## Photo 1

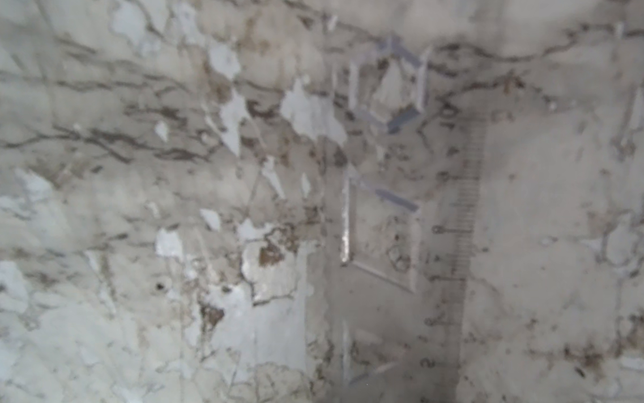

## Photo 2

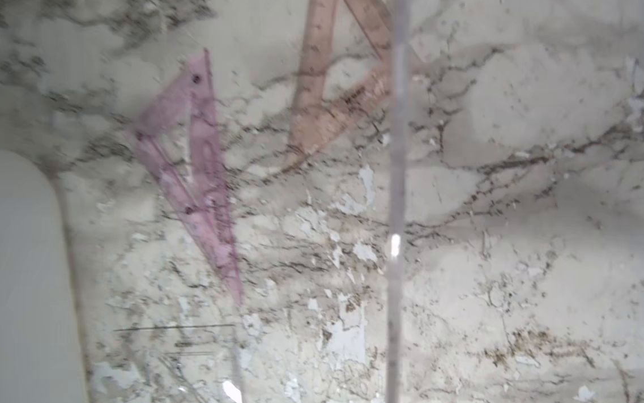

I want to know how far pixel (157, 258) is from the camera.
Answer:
241 millimeters
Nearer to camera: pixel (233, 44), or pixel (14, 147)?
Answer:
pixel (233, 44)
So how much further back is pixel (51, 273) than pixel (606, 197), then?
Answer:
94 millimeters
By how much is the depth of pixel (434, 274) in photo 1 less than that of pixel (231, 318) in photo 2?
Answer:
145 millimeters
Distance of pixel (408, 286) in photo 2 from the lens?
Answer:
184 millimeters
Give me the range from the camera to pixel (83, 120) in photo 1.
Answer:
80 millimeters
